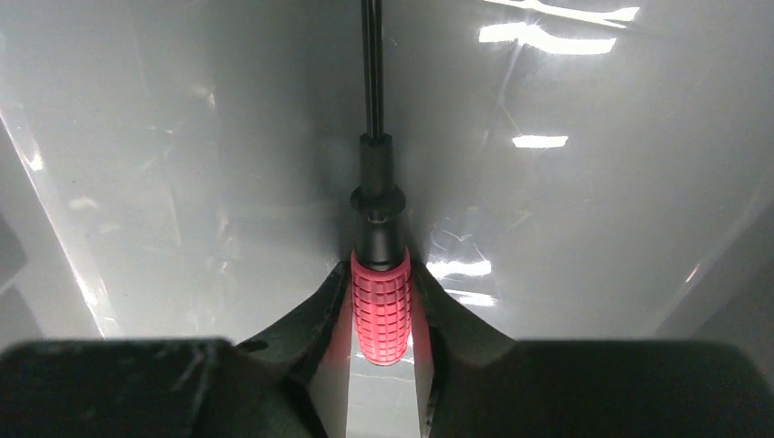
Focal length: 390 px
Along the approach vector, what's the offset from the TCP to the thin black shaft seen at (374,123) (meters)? 0.006m.
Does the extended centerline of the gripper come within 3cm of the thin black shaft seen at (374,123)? No.
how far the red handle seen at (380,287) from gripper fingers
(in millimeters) 22mm.
